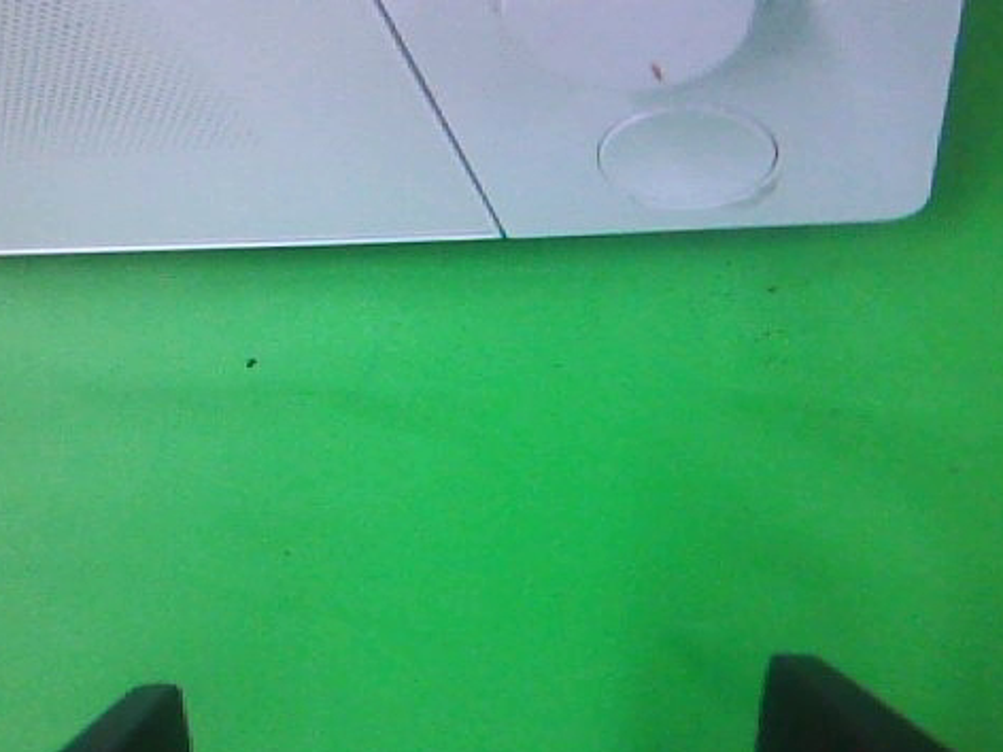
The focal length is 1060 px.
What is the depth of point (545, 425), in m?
0.239
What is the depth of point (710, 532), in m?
0.221
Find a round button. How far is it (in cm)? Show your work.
Pixel: (687, 160)
Opposite edges: (598, 160), (778, 160)
Size in the image = 778 - 598 = 180 px
Real size: about 3.1 cm
Distance from the camera = focal length * real size / size in the image = 1060 * 3.1 / 180 = 18.3 cm
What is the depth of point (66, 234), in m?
0.251
